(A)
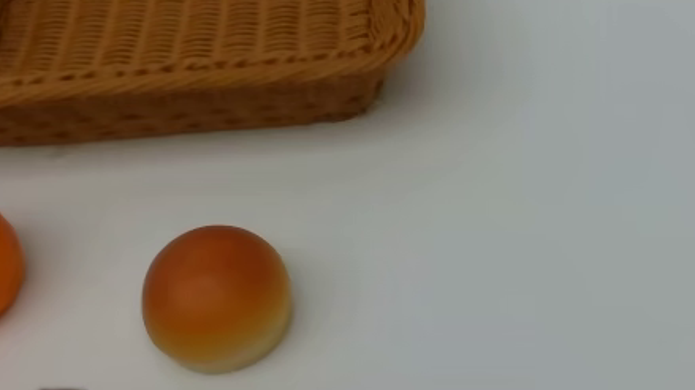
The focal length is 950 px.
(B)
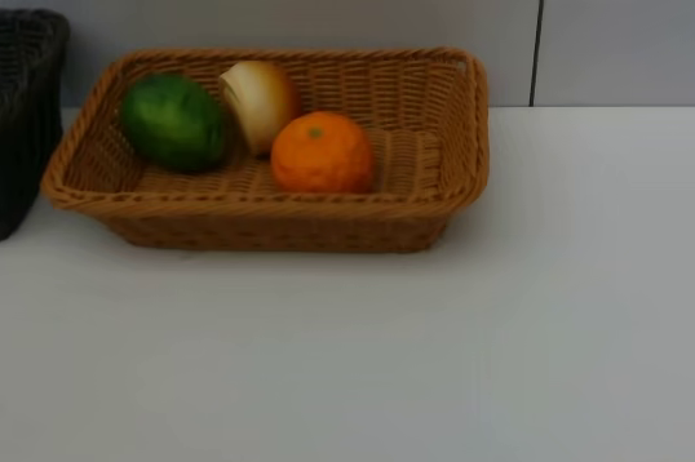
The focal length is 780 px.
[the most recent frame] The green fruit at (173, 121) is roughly 7.5 centimeters across.
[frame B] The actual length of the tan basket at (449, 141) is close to 29.1 centimeters.
